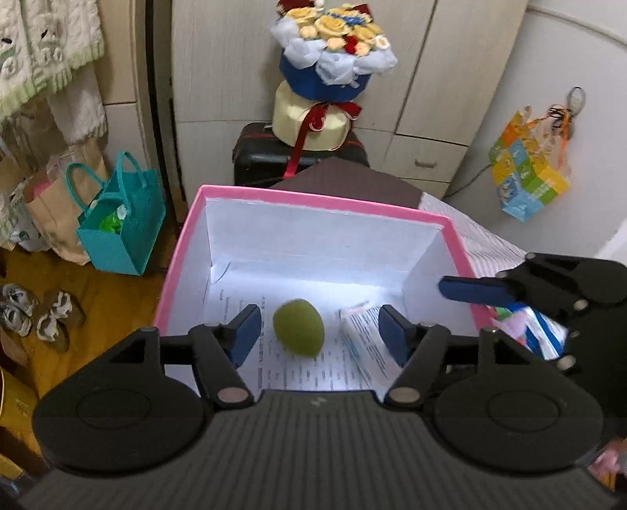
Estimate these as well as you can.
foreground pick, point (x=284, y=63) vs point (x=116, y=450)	Point (x=116, y=450)
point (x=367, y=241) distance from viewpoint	0.25 m
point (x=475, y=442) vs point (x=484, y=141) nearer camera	Point (x=475, y=442)
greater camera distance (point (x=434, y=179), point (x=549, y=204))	Point (x=434, y=179)
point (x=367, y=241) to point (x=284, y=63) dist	0.48 m
